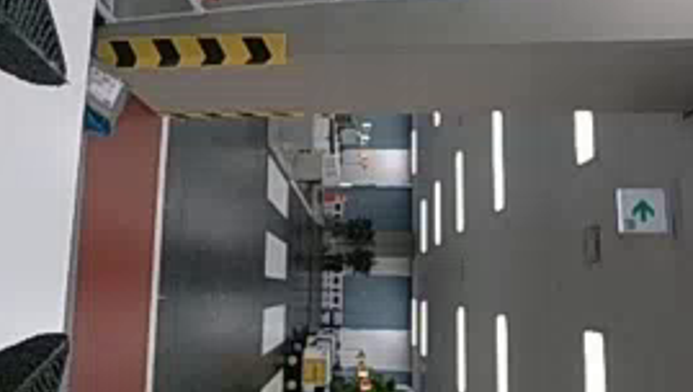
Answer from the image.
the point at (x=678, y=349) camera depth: 2.99 m
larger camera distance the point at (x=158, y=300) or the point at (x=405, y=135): the point at (x=405, y=135)
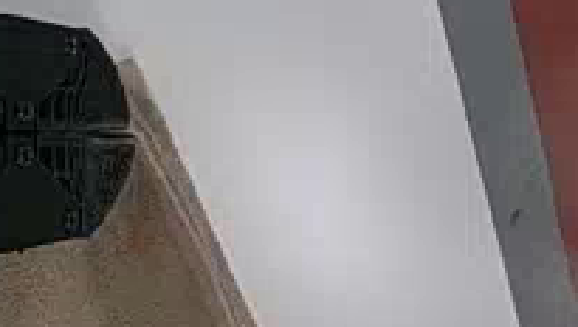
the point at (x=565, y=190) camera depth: 2.46 m
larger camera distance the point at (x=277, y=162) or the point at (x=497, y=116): the point at (x=497, y=116)
